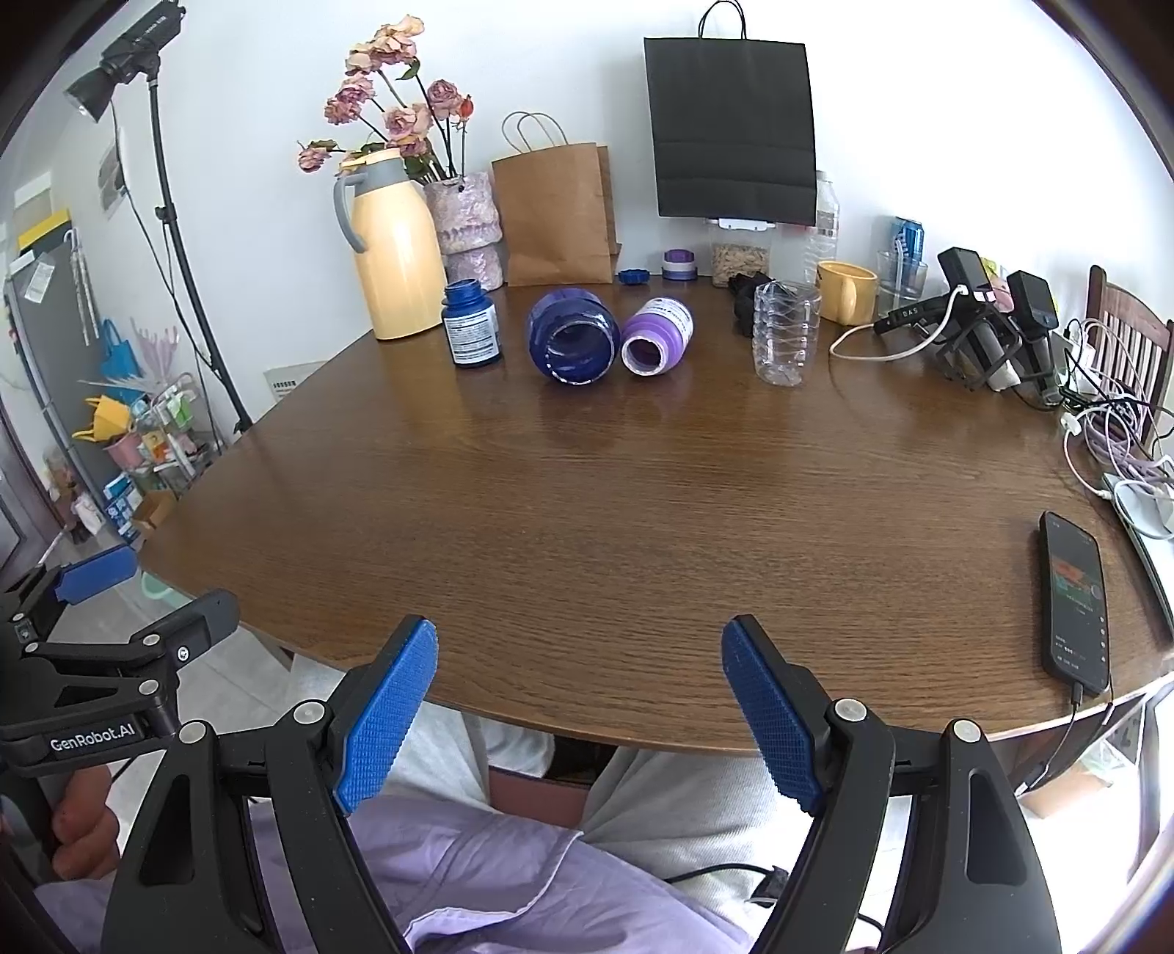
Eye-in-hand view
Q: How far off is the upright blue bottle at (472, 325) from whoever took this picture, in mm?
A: 465 mm
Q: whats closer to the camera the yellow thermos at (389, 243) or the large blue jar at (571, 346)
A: the large blue jar
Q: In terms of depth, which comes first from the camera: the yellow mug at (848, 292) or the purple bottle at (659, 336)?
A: the purple bottle
